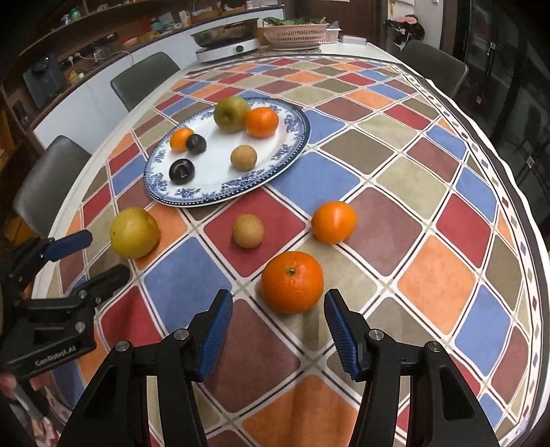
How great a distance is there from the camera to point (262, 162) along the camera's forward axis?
0.674 ft

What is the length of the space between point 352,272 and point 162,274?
0.158m

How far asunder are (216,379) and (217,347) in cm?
6.5

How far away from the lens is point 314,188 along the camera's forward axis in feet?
0.621

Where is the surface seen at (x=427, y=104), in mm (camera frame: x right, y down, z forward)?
(290, -258, 274)

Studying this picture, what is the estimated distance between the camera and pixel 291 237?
16.8 cm

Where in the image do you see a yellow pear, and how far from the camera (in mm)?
(135, 232), 147 mm

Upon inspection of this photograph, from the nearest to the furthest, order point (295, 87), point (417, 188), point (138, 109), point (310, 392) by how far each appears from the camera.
point (310, 392)
point (417, 188)
point (295, 87)
point (138, 109)

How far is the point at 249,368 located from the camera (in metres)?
0.123

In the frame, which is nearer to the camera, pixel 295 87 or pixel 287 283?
pixel 287 283

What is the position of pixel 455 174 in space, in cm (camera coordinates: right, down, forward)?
(21.6, -7.6, 18.3)

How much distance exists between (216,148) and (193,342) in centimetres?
22.6

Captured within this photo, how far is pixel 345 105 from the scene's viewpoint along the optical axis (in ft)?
0.871

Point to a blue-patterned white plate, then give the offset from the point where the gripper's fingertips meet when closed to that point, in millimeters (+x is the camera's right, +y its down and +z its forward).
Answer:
(206, 196), offset (-67, -74, 55)

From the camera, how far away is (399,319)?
125mm

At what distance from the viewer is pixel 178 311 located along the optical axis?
0.148 metres

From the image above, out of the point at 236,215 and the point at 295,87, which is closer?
the point at 236,215

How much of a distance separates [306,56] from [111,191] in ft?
1.995

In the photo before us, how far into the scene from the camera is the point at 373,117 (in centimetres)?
24.6

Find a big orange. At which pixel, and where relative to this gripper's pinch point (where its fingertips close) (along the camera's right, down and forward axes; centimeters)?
(292, 282), offset (0.7, -1.1, -1.1)

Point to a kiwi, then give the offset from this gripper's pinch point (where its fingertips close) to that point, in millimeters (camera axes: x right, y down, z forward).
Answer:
[248, 230], offset (-22, -41, 22)
